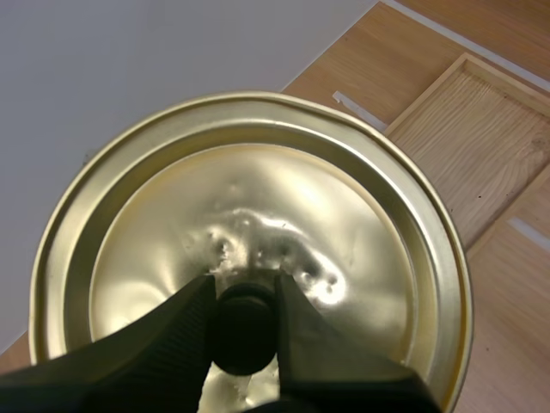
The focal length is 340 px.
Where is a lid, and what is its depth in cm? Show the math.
Location: (228, 184)
Edge pixels: (54, 215), (465, 264)
Size in the image = sqrt((465 - 54)^2 + (264 - 215)^2) = 414 px
True size: about 16.1 cm
Distance from the camera = focal length * true size / size in the image = 340 * 16.1 / 414 = 13.2 cm
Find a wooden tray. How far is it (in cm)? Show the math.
Location: (476, 131)
Edge pixels: (427, 88), (523, 188)
Size in the image = sqrt((523 - 427)^2 + (188 - 88)^2) = 139 px
True size: about 15.4 cm
Distance from the camera = focal length * true size / size in the image = 340 * 15.4 / 139 = 37.7 cm
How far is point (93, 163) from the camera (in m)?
0.130
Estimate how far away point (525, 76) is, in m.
0.406
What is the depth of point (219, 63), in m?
0.345
